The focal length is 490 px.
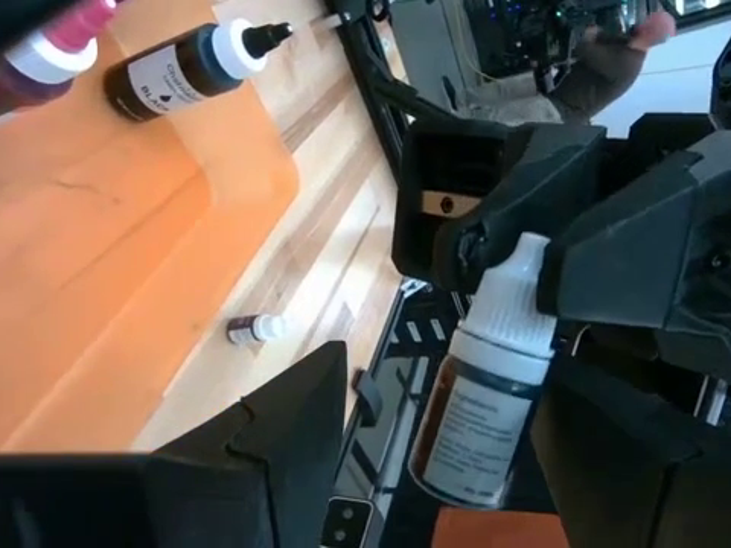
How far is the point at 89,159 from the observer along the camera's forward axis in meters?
0.283

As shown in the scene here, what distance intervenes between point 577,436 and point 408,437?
259.3 cm

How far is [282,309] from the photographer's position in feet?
1.379

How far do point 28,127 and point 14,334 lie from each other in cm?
10.4

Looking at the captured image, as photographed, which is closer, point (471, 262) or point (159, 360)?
point (471, 262)

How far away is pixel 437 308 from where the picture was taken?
2.621 feet

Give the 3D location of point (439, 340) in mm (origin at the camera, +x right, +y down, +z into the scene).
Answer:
(127, 113, 836)

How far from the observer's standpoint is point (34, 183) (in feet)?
0.839

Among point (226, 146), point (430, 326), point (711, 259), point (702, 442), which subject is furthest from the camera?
point (430, 326)

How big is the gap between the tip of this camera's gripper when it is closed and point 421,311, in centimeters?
70.7

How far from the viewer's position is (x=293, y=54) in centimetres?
48.8

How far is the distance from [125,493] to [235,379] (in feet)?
1.115

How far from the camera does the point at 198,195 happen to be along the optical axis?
35.3 centimetres

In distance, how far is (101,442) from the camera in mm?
268

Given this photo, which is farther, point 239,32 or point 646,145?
point 239,32

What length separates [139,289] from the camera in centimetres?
30.2

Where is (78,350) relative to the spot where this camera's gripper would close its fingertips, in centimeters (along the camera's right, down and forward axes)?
(-16.5, 2.0, 15.5)

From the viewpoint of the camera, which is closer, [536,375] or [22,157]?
[536,375]

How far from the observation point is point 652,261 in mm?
93

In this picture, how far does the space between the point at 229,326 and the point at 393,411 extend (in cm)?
234.5

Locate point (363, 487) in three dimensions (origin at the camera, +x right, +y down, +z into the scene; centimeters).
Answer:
(-0.8, 95.5, 219.0)

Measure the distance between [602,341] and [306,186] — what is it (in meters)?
0.355

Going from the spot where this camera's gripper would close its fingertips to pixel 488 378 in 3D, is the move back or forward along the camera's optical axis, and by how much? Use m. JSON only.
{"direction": "back", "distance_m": 0.026}

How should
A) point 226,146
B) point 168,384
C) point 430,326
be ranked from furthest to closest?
point 430,326 > point 226,146 > point 168,384

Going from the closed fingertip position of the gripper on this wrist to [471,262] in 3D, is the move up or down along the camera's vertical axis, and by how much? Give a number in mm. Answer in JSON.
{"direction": "up", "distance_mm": 22}

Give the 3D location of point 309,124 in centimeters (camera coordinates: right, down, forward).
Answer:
(-5.5, -14.9, 49.7)

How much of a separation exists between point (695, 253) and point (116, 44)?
33.1 cm
